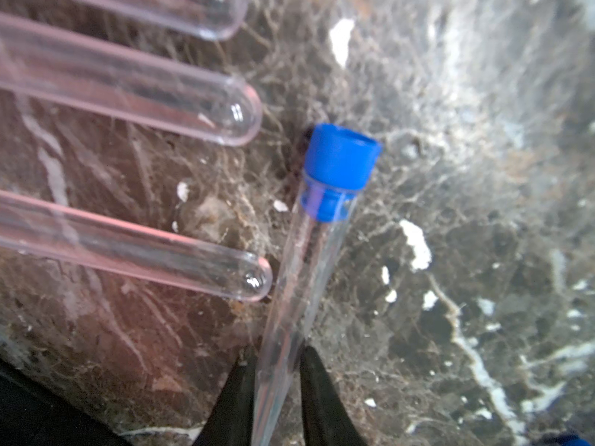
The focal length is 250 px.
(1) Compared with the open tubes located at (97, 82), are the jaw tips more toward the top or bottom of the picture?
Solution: bottom
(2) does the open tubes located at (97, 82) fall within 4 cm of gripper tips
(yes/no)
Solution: no
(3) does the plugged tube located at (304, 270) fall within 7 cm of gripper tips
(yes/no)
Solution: yes
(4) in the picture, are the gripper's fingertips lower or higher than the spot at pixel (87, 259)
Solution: lower
